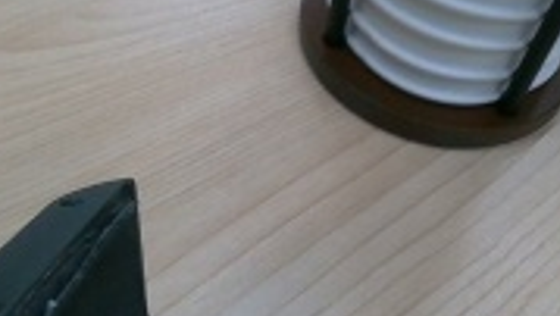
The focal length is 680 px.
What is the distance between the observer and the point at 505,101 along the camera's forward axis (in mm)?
226

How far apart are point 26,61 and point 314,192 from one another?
11.0 centimetres

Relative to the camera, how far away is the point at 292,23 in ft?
0.858

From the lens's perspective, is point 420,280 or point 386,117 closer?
point 420,280

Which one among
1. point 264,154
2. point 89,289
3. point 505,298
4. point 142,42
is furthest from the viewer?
point 142,42

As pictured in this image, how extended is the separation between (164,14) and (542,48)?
136mm

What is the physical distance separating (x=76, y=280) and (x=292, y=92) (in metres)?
0.169

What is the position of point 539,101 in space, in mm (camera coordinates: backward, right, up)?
(-235, 92, 20)

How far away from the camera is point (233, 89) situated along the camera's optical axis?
239 millimetres

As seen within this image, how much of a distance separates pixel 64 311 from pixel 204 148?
0.150 metres

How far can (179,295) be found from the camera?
19.2 cm

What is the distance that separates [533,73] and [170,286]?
130 millimetres

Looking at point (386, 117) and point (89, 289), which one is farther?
point (386, 117)

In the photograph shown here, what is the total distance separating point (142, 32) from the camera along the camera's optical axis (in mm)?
251

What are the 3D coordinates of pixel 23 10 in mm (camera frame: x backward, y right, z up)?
(-253, -92, 53)

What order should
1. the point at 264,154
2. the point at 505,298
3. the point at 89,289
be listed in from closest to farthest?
1. the point at 89,289
2. the point at 505,298
3. the point at 264,154

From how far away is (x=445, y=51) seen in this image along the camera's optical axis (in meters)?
0.213

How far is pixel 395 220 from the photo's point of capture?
21.2 centimetres

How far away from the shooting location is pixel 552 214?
8.61 inches

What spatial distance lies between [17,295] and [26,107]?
0.169 metres

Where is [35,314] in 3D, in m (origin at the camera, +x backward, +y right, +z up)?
(-0.071, -0.025, -0.016)

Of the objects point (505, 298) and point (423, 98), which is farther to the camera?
point (423, 98)

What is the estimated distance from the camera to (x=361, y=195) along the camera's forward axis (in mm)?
217
